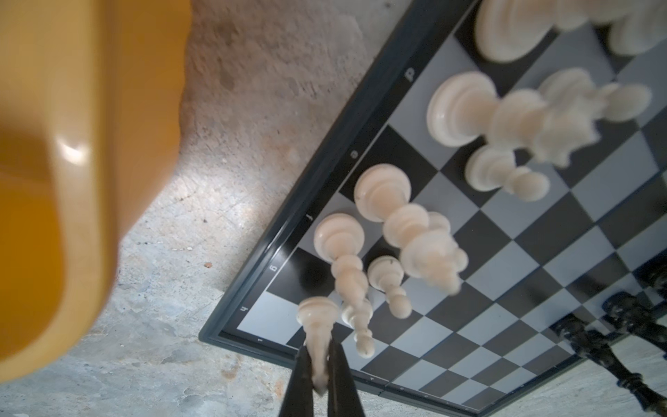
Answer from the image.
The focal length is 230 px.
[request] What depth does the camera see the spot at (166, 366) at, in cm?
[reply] Estimated at 15.8 cm.
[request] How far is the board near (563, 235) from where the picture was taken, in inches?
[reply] The depth is 4.3 in.
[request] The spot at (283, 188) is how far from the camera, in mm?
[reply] Around 107 mm.
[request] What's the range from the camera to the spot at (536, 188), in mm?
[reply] Approximately 68 mm.
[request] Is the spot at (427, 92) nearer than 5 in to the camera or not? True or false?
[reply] true
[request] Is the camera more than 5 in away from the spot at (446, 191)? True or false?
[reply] false
